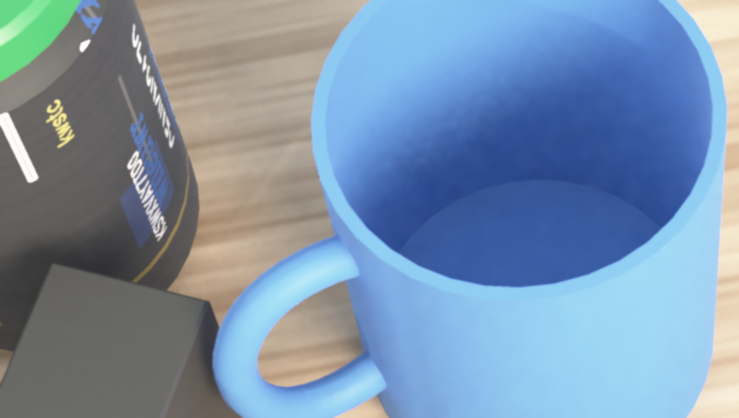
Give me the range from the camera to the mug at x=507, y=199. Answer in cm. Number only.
60.1
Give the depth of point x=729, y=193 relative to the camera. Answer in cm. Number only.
60.0
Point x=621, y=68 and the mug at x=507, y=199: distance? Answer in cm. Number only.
7.1
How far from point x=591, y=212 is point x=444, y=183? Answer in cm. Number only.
3.9
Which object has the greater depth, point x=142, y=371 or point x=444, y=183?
point x=444, y=183
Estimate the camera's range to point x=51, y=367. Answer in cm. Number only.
51.6
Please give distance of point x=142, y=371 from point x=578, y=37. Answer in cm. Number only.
12.6
